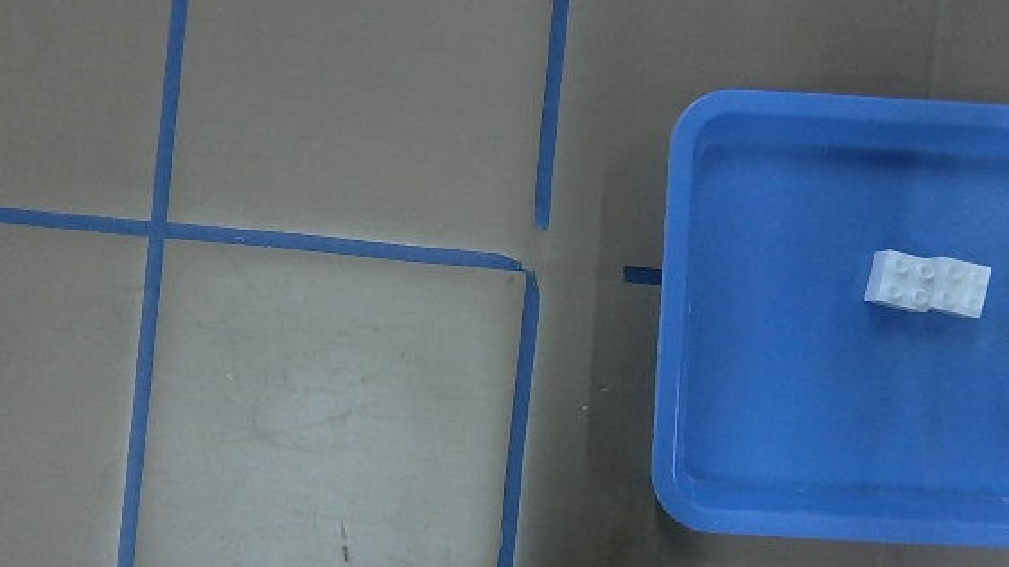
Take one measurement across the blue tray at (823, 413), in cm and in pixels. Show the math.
Real size: about 26.1 cm
Edges: (863, 538), (882, 99)
Size in the image = sqrt((882 - 863)^2 + (538 - 99)^2) = 439 px
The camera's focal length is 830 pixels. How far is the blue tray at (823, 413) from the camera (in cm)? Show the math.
Distance = focal length * real size / size in the image = 830 * 26.1 / 439 = 49.3 cm
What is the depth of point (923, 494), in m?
0.525
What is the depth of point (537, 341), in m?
0.525
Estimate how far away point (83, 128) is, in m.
0.524
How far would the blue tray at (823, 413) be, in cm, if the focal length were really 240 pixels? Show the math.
Distance = focal length * real size / size in the image = 240 * 26.1 / 439 = 14.3 cm
